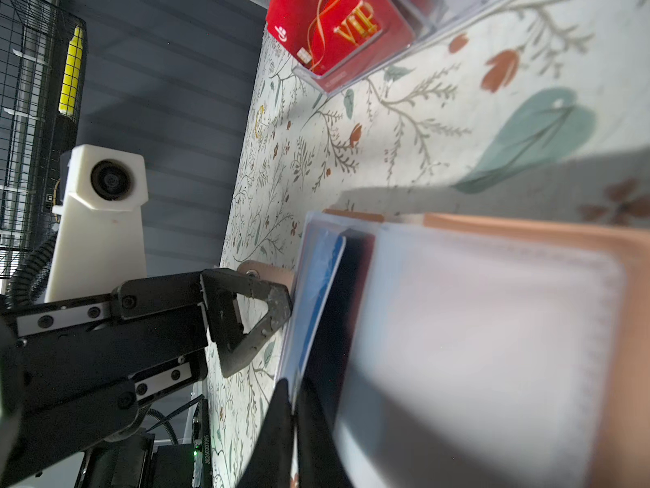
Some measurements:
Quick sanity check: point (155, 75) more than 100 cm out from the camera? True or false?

False.

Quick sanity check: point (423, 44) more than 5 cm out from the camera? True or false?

True.

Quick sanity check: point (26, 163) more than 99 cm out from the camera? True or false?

False.

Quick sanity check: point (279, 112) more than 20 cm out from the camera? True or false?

True.

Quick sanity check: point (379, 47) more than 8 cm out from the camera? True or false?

True.

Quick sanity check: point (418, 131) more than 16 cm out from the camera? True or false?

False.

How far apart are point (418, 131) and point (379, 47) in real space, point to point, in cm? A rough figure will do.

Roughly 5 cm in a straight line.

